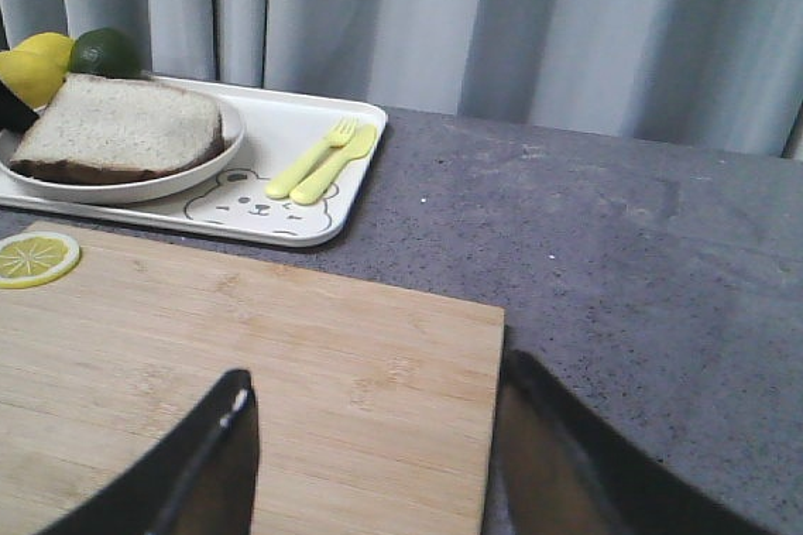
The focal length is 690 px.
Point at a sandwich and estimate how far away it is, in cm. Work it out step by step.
Position in the image: (109, 131)
Opposite edges: (33, 125), (224, 142)
Span in pixels = sqrt((224 - 33)^2 + (142 - 125)^2) = 192 px
True span: about 14.5 cm
Depth = focal length * true span / span in pixels = 690 * 14.5 / 192 = 52.1 cm
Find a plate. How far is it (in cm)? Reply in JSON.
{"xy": [99, 195], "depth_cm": 51.0}
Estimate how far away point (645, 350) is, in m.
0.43
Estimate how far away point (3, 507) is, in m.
0.30
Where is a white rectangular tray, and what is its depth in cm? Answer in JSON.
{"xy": [227, 206], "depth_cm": 53.8}
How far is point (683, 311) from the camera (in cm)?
46.8
